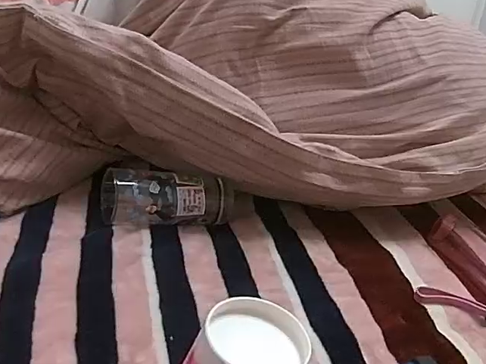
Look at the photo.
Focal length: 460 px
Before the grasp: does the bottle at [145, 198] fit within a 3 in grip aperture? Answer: Yep
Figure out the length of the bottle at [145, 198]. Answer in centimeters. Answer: 15.6 cm
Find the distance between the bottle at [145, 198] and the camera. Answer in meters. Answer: 0.494 m
